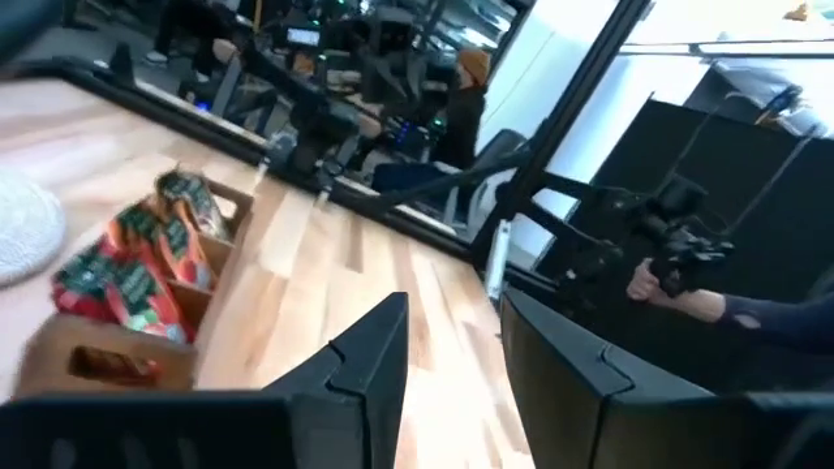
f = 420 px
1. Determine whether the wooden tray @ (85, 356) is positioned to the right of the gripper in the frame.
no
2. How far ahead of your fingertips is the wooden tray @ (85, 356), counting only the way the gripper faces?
8.4 cm
